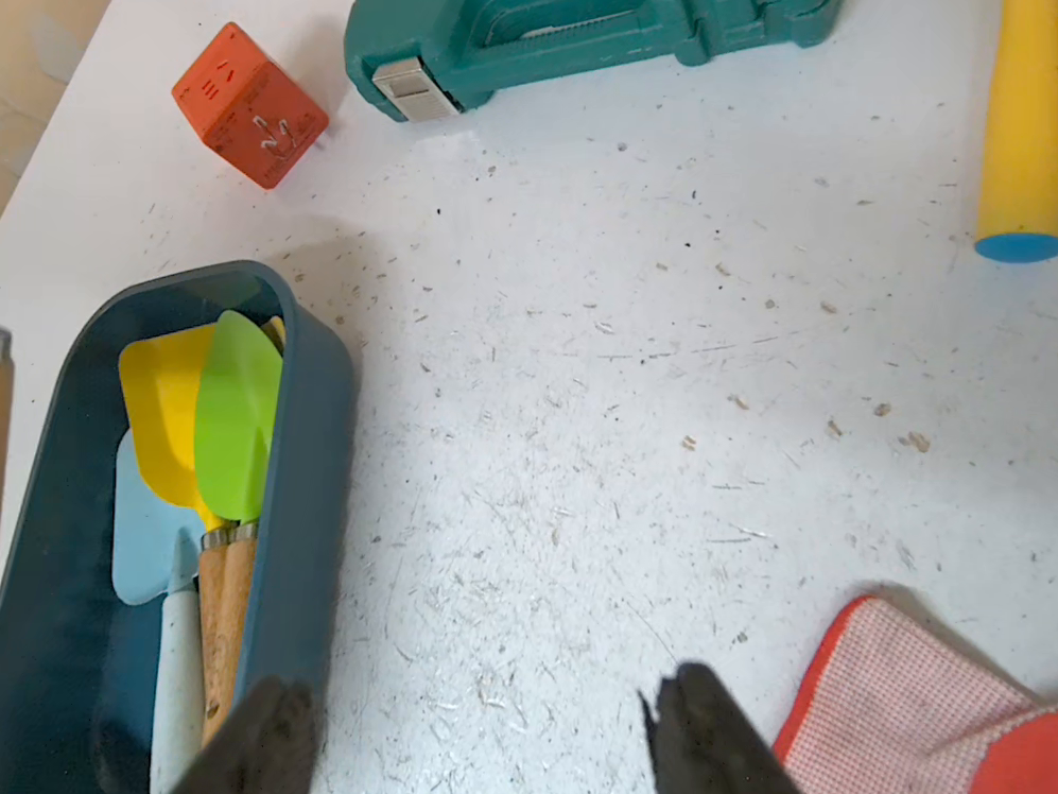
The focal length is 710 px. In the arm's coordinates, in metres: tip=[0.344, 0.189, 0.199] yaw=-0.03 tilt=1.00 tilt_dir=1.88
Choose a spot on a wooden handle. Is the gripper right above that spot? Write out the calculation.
Wooden handle: pixel (1019, 234)
Spot straight below the gripper: (719, 698)
Offset right in the picture ≈ 0.116 m
Offset up in the picture ≈ 0.128 m
Picture right, in the arm's axes = (cos(yaw), sin(yaw)) = (cos(-0.03), sin(-0.03)) = (1.000, -0.030)
Picture up, in the arm's axes = (-sin(yaw), cos(yaw)) = (0.030, 1.000)
Move = offset right × picture right + offset up × picture up = 0.116 × (1.000, -0.030) + 0.128 × (0.030, 1.000) = (0.120, 0.125) m
Goal = tip + move = (0.344, 0.189) + (0.120, 0.125) = (0.464, 0.314) m
Length of the move = √(0.120² + 0.125²) = 0.173 m
Lined up (within 0.02 m)? 0.173 ≥ 0.02, so no
